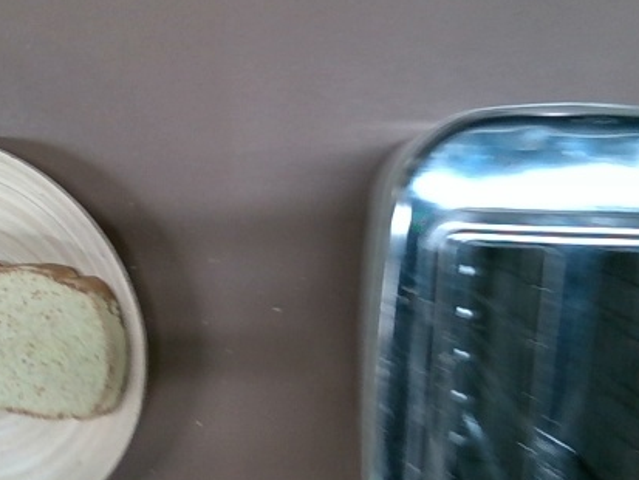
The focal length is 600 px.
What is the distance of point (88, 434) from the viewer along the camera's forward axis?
426 millimetres

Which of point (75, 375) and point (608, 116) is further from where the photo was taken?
point (75, 375)

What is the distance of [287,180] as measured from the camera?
1.405 feet

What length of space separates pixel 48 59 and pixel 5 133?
64mm

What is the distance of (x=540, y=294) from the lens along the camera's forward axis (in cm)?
25.7

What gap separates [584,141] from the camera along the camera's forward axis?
0.242 metres

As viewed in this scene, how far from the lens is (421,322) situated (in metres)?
0.257

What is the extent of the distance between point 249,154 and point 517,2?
0.672ft

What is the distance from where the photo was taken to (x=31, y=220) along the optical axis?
16.23 inches

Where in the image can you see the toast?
[31,338]

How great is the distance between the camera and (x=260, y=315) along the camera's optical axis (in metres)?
0.440

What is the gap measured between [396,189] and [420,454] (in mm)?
117

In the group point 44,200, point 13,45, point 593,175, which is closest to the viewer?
point 593,175

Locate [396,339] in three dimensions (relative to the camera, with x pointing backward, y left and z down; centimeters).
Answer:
(-25.7, -3.3, 4.3)

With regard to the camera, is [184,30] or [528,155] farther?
[184,30]

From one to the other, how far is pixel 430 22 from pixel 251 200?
0.561ft

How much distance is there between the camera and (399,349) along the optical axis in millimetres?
258

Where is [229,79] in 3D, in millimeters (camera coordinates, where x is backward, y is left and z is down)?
(-423, 63, -111)
